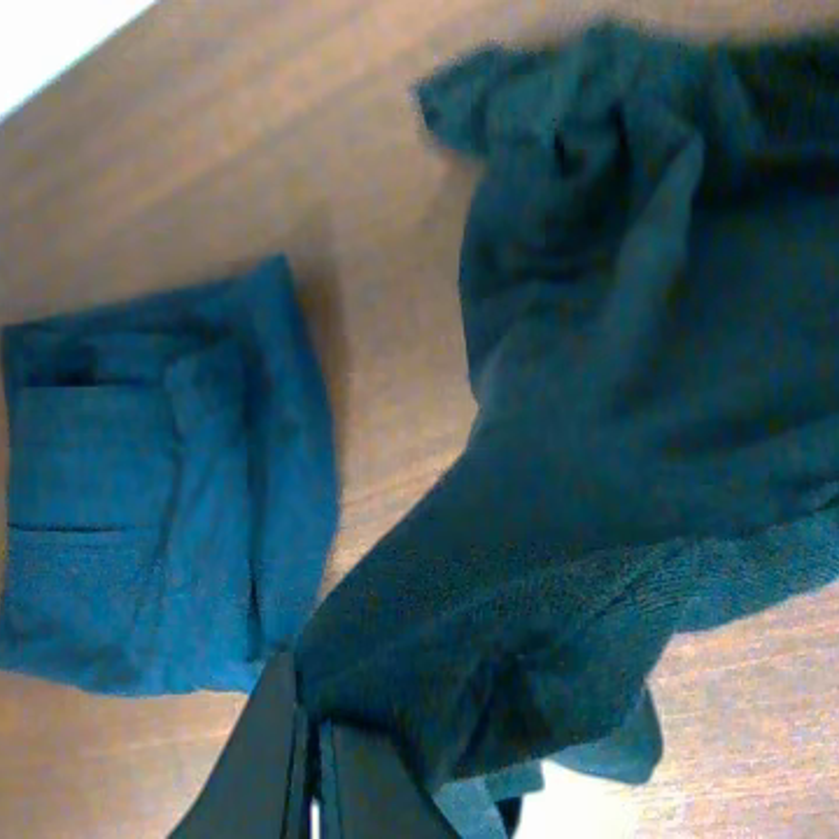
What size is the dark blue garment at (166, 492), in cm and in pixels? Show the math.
Real size ≈ 26.2 cm
Edges: (158, 693), (176, 292)
Size in the image = sqrt((176 - 158)^2 + (693 - 292)^2) = 401 px
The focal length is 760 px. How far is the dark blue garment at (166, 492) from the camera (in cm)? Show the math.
Depth = focal length * real size / size in the image = 760 * 26.2 / 401 = 49.7 cm
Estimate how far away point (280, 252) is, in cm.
49.4
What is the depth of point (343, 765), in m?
0.066
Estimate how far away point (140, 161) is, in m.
0.557
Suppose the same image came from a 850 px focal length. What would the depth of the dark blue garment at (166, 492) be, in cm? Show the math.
Depth = focal length * real size / size in the image = 850 * 26.2 / 401 = 55.5 cm
